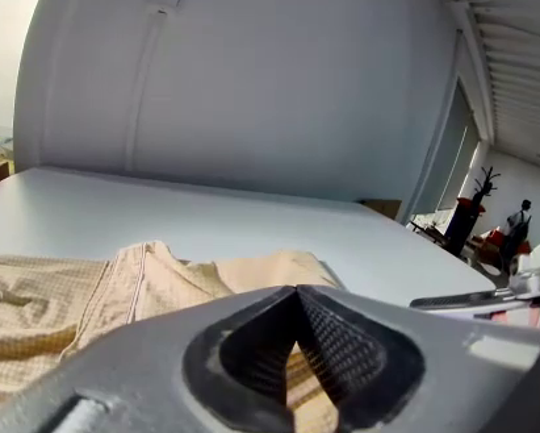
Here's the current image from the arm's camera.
Input: which one closer to camera, the surface at (x=394, y=171) or the surface at (x=256, y=219)?
Output: the surface at (x=256, y=219)
Input: closer one? the surface at (x=384, y=202) / the surface at (x=480, y=161)
Output: the surface at (x=384, y=202)
Input: in the picture how much farther away the surface at (x=393, y=108) is than the surface at (x=344, y=20)
In centimeters, please. Round it.
Output: about 34 cm
Input: Range to the surface at (x=397, y=133)? In centimeters, please. Round it.
Output: about 99 cm
